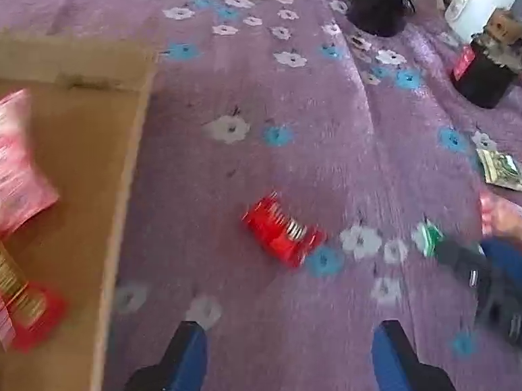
> What's the physical length of the red snack near x=282, y=230?
~42 millimetres
> How wide is the red snack near x=282, y=230 from the gripper's point of view?
~23 millimetres
> What depth would a depth sensor at the camera report for the shallow cardboard tray near x=121, y=214?
~180 millimetres
